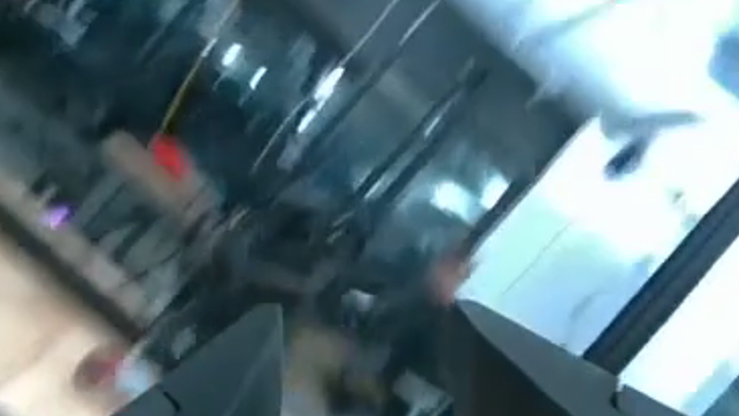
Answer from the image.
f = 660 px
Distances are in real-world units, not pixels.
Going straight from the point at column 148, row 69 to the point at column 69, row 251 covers 417 centimetres.
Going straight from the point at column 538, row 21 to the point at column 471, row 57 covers 48 centimetres.
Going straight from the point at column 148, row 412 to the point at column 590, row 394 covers 5 centimetres.
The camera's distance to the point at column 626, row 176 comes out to 452 centimetres.
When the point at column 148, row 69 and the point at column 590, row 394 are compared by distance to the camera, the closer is the point at column 590, row 394.
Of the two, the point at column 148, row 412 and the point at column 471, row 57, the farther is the point at column 471, row 57.
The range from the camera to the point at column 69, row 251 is 82 centimetres.
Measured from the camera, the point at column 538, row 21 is 445 centimetres away.
